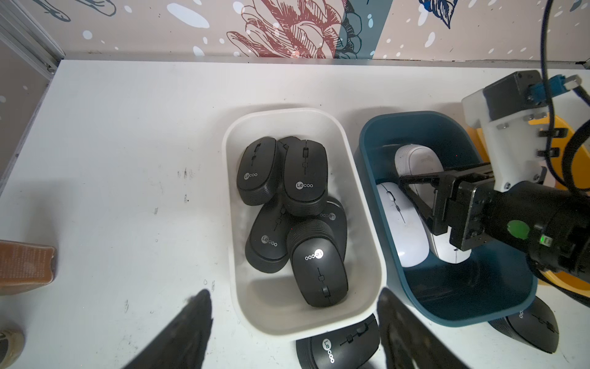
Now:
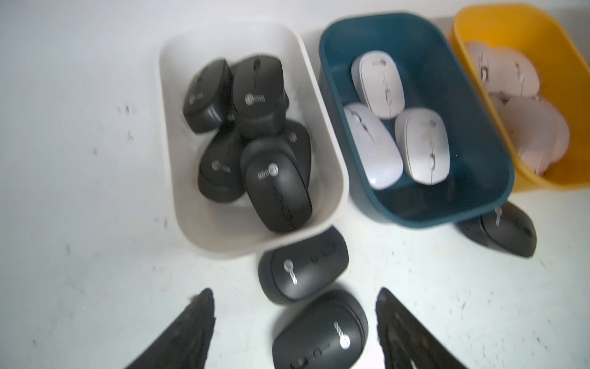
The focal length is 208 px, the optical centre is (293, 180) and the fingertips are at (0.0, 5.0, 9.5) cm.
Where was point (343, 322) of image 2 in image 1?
out of view
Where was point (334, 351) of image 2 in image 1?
out of view
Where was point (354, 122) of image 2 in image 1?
[387, 201]
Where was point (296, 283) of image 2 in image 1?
[333, 362]
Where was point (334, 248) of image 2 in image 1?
[367, 327]
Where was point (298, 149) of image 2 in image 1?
[336, 226]
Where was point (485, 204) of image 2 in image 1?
[510, 303]
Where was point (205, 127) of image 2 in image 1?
[256, 201]
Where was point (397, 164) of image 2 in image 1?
[424, 244]
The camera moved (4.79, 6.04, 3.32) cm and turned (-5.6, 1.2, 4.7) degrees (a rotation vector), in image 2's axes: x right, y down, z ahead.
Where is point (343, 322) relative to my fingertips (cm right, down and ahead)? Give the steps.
Match in image 1: out of view, so can't triangulate
Depth ≈ 19.4 cm
Right of the camera ≈ 4.7 cm
Down from the camera ≈ 12.5 cm
From the fingertips = (right, down, depth) - fingertips = (4.7, 12.5, 19.4) - (0.0, 5.0, 9.5) = (4.7, 7.5, 9.9) cm
Between the fingers? no
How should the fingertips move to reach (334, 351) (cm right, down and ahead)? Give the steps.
Match in image 1: out of view, so can't triangulate
Depth ≈ 19.0 cm
Right of the camera ≈ 3.7 cm
Down from the camera ≈ 14.7 cm
From the fingertips = (right, down, depth) - fingertips = (3.7, 14.7, 19.0) - (0.0, 5.0, 9.5) = (3.7, 9.7, 9.5) cm
Between the fingers? no
